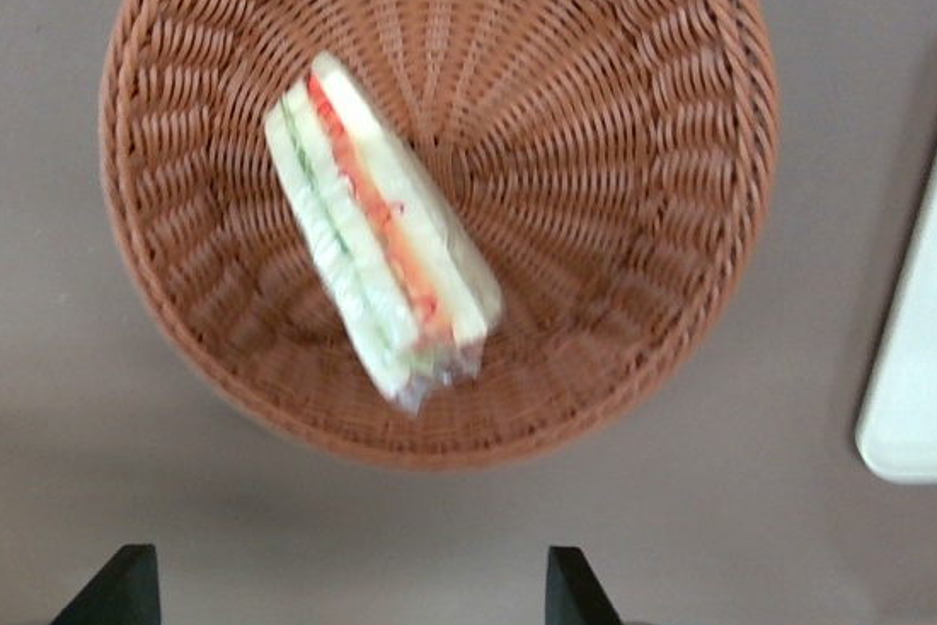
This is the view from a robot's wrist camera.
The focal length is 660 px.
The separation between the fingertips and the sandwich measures 13 cm.
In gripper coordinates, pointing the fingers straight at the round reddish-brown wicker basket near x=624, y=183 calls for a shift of 12 cm right and 10 cm up.
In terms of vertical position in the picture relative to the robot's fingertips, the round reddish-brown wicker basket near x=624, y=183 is further up.
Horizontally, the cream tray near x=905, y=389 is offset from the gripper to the right.
